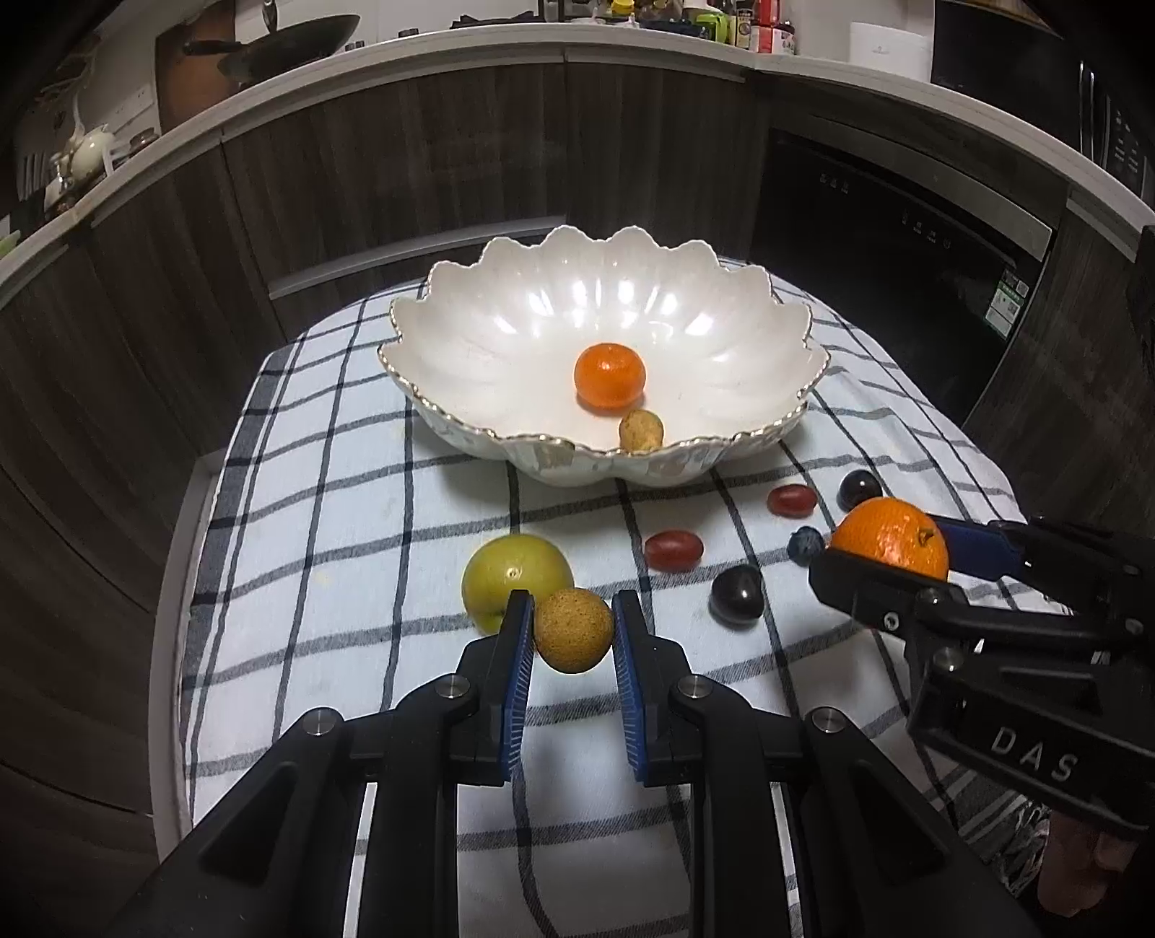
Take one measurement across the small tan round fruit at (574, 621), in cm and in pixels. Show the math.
Physical size ≈ 2.3 cm
Edge pixels: (574, 587), (574, 674)
Size in pixels = 674 - 587 = 87 px
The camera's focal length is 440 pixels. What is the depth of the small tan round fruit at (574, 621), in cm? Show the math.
Depth = focal length * physical size / size in pixels = 440 * 2.3 / 87 = 11.6 cm
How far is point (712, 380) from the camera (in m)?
0.301
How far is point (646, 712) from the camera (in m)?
0.071
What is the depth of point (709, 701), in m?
0.070
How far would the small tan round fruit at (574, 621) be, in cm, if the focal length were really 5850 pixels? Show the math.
Depth = focal length * physical size / size in pixels = 5850 * 2.3 / 87 = 154.7 cm
